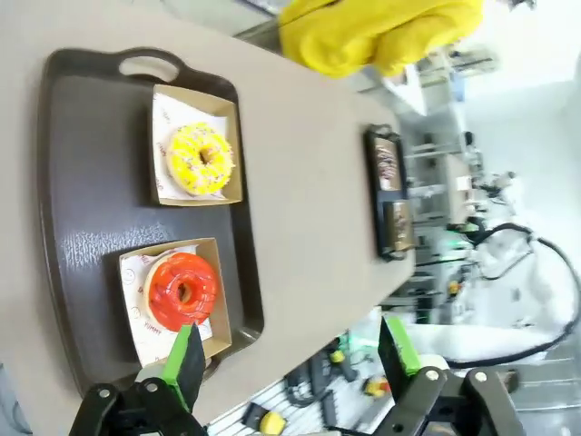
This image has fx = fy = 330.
(1) distance from camera to the point at column 60, row 317 in centimeters? Answer in JSON.
Solution: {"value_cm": 26.1}
(2) distance from camera to the point at column 142, row 226 in centimeters? Answer in JSON.
Solution: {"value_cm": 35.7}
(3) distance from camera to the point at column 209, row 272 in centimeters? Answer in JSON.
Solution: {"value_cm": 38.3}
(4) distance from camera to the point at column 438, row 205 in centimeters? Answer in JSON.
Solution: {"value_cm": 234.5}
(5) distance from camera to the point at column 21, row 227 in centimeters? Answer in JSON.
Solution: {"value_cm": 24.7}
